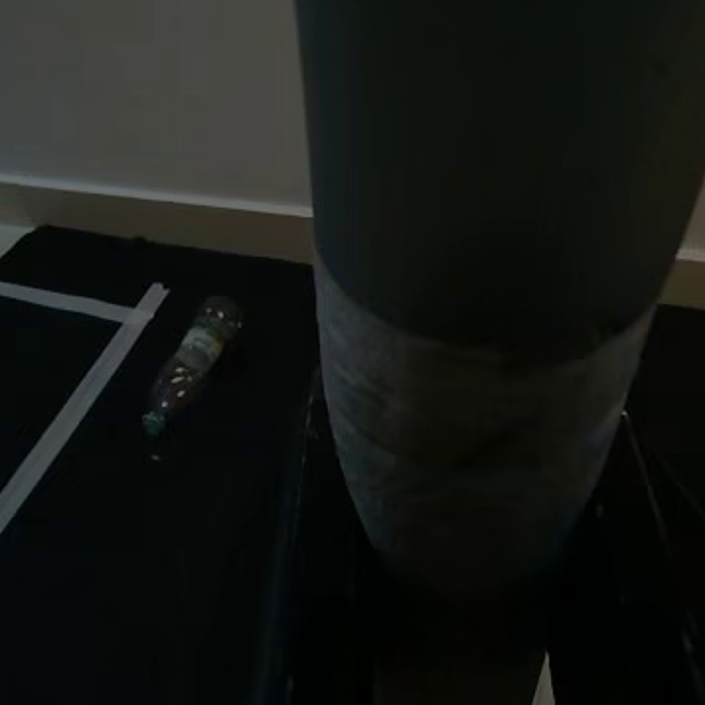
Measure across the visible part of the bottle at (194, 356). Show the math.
Actual span ≈ 17.5 cm
Opposite edges: (145, 431), (231, 301)
Span in the image = √((231 − 145)² + (431 − 301)²) = 156 px
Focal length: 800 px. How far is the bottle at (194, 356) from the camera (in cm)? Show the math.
Depth = focal length × actual span / span in the image = 800 × 17.5 / 156 = 89.7 cm
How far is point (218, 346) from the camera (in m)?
0.908
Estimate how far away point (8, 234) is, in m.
1.128
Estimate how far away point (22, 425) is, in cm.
87.5
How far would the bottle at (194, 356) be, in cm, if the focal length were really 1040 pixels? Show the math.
Depth = focal length × actual span / span in the image = 1040 × 17.5 / 156 = 116.7 cm
